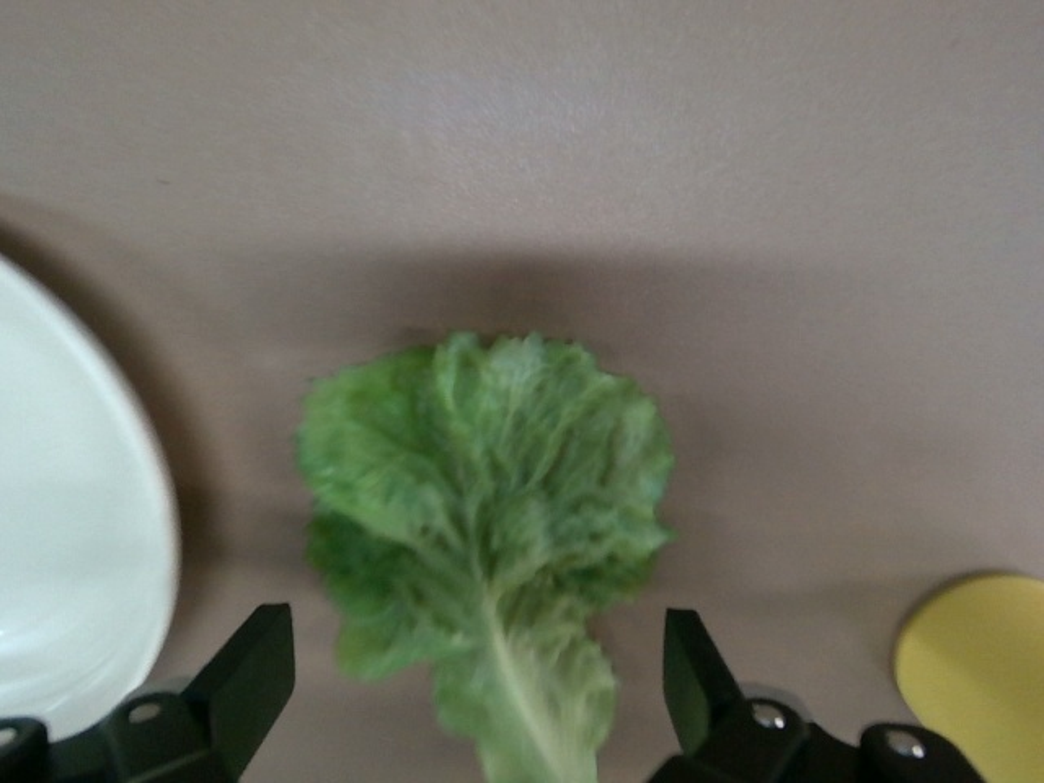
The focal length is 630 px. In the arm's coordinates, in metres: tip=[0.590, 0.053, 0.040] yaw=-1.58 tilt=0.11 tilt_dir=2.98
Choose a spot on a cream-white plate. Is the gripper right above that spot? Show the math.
Cream-white plate: pixel (67, 539)
Where the gripper would land: (491, 564)
Gap right in the picture ≈ -0.141 m
Gap up in the picture ≈ 0.004 m
Picture right, in the arm's axes = (cos(yaw), sin(yaw)) = (cos(-1.58), sin(-1.58)) = (-0.009, -1.000)
Picture up, in the arm's axes = (-sin(yaw), cos(yaw)) = (1.000, -0.009)
Move = gap right × picture right + gap up × picture up = -0.141 × (-0.009, -1.000) + 0.004 × (1.000, -0.009) = (0.005, 0.141) m
New position = tip + move = (0.590, 0.053) + (0.005, 0.141) = (0.595, 0.194) m
Length of the move = √(0.005² + 0.141²) = 0.141 m
Lined up (within 0.02 m)? 0.141 ≥ 0.02, so no
